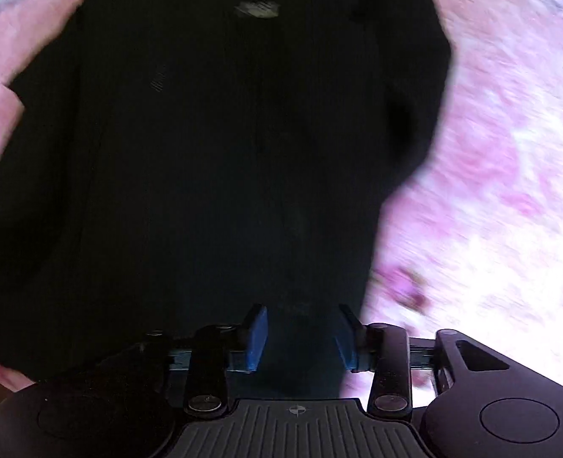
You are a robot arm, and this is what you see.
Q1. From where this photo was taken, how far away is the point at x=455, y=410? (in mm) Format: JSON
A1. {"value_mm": 46}

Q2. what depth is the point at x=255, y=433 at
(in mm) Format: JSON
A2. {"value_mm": 47}

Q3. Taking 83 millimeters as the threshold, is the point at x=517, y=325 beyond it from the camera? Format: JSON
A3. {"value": true}

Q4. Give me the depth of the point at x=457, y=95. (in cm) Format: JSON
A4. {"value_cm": 25.2}

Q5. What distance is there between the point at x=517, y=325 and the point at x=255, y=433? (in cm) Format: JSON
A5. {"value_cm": 26.5}

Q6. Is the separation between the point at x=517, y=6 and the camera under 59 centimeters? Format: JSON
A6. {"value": true}

